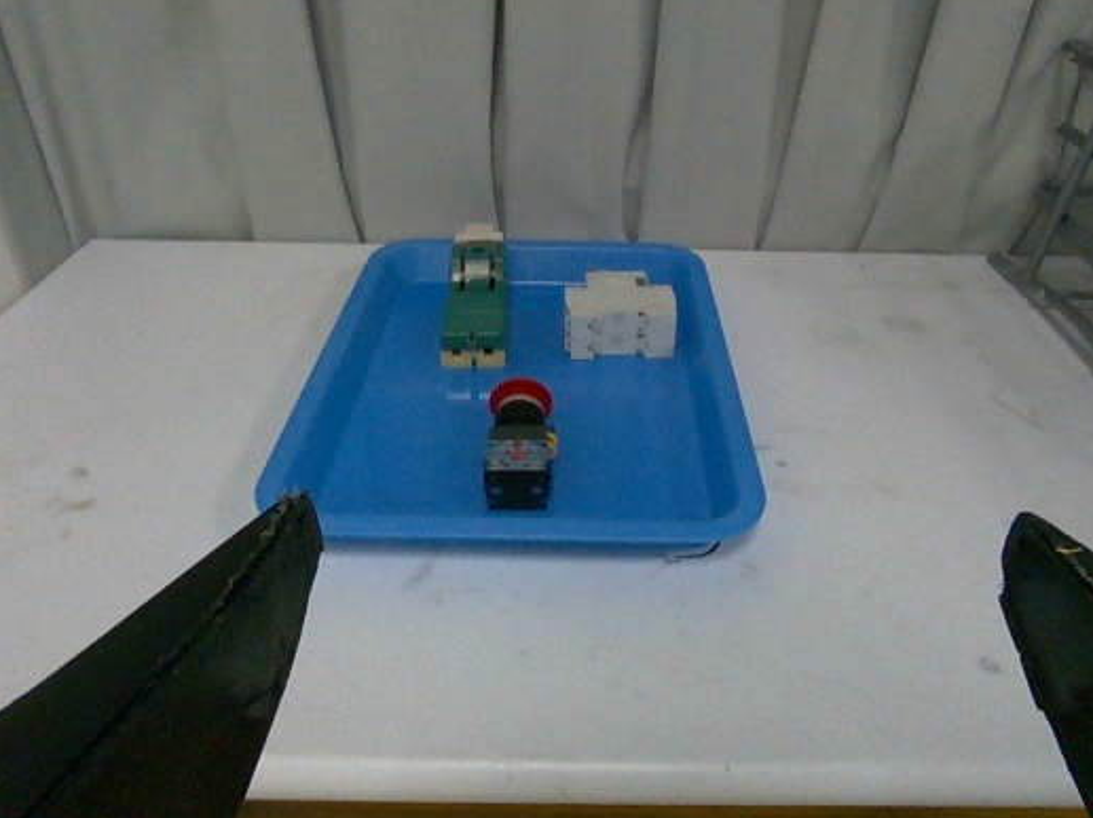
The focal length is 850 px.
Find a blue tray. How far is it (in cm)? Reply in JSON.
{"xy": [385, 432], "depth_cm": 52.0}
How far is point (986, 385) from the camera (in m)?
0.577
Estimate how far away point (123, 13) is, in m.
0.615
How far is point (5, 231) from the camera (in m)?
0.652
